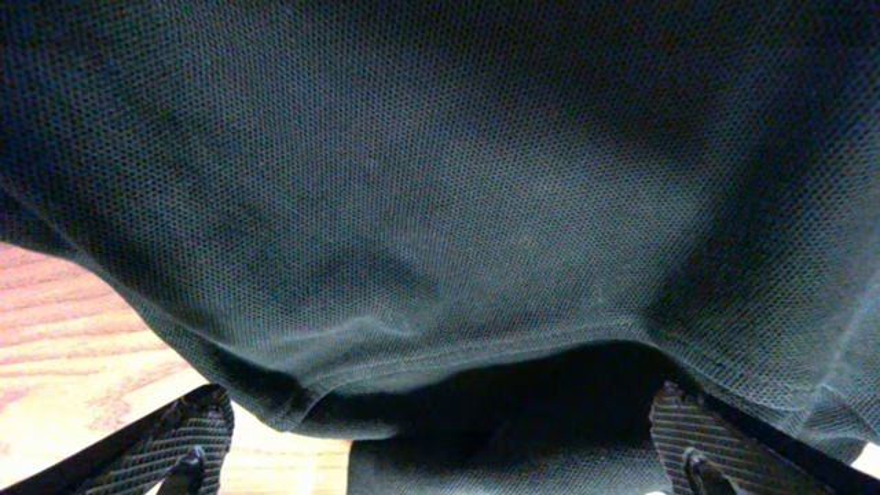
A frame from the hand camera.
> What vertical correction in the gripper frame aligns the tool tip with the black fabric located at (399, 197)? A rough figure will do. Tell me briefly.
Move the gripper 4 centimetres up.
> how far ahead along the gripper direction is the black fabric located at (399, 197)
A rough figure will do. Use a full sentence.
Along the gripper's pointing direction, the black fabric located at (399, 197) lies ahead of the fingertips by 2 centimetres.
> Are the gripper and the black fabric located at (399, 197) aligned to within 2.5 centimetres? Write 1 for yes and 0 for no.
0
